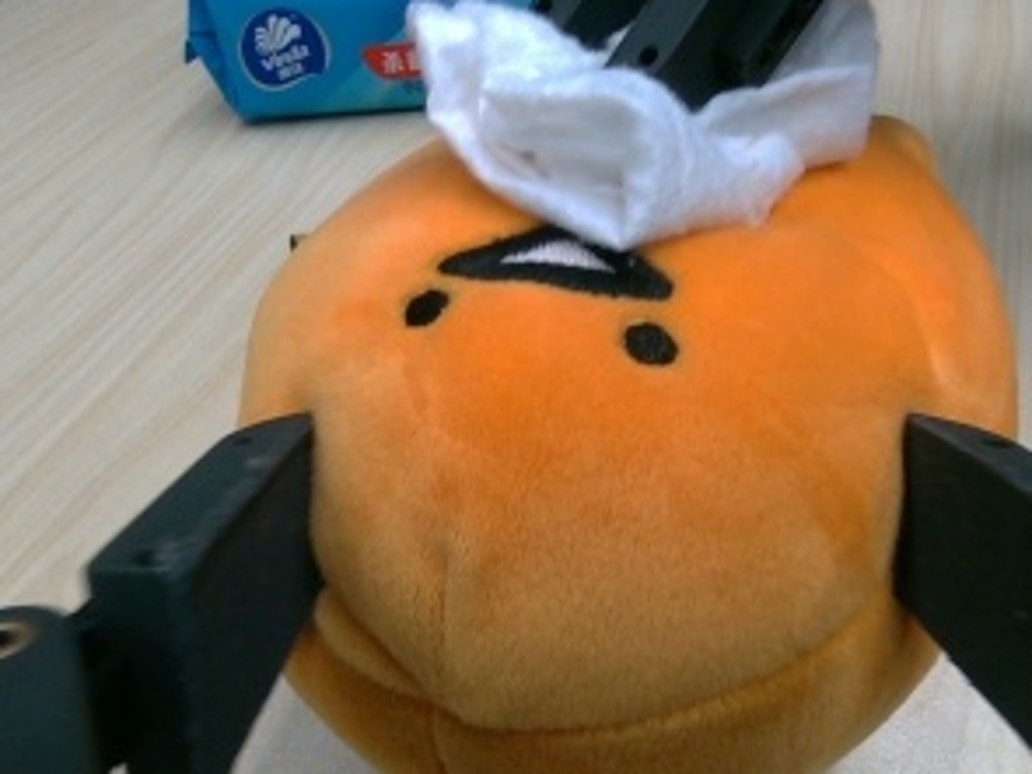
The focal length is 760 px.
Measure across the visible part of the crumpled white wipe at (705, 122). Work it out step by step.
True size ≈ 6.4 cm
Edges: (432, 122), (869, 122)
Size in the image = 869 - 432 = 437 px
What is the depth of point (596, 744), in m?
0.072
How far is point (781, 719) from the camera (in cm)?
8.7
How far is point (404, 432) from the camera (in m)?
0.078
